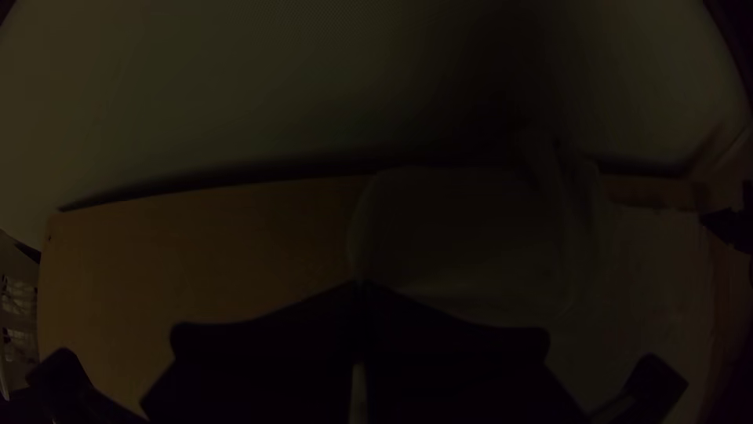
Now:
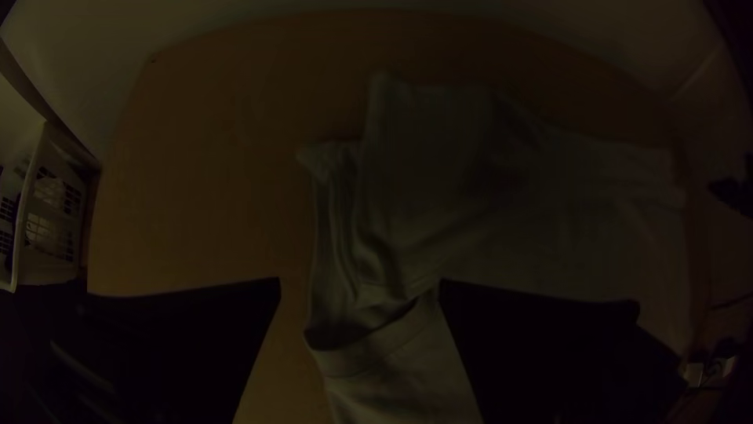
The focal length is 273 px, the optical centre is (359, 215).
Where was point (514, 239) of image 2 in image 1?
out of view
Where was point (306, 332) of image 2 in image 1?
out of view
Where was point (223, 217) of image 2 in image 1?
out of view
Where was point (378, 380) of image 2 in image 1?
out of view
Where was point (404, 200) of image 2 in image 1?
out of view
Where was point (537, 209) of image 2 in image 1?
out of view
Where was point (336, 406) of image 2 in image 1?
out of view
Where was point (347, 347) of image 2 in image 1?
out of view
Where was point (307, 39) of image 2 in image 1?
[216, 297]
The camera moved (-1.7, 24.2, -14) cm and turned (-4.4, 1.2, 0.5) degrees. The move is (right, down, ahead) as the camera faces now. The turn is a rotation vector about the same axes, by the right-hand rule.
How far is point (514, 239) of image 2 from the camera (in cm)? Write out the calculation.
In image 1: out of view, so can't triangulate
Depth by eye: about 18.5 cm
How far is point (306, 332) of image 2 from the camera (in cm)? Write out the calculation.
In image 1: out of view, so can't triangulate
Depth by eye: about 17.3 cm
